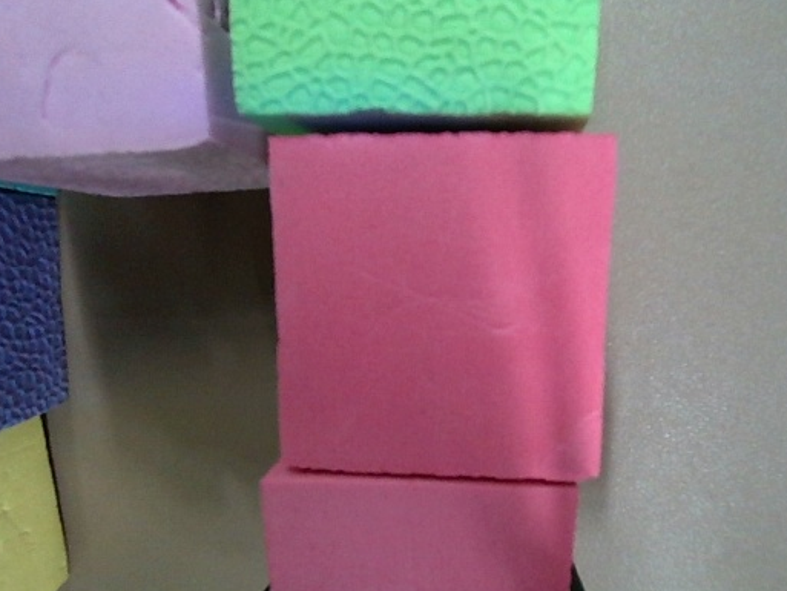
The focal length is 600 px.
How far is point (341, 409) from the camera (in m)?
0.108
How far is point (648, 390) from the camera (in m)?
0.162
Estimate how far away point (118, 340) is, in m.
0.172
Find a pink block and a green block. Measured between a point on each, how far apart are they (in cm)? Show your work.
Pink block: at (444, 258), depth ≈ 10.2 cm
Green block: at (318, 56), depth ≈ 9.7 cm
Difference across the image ≈ 3.8 cm
Depth difference = 10.2 - 9.7 = 0.5 cm
Distance = √(difference across the image² + depth difference²) = √(3.8² + 0.5²) = 3.8 cm
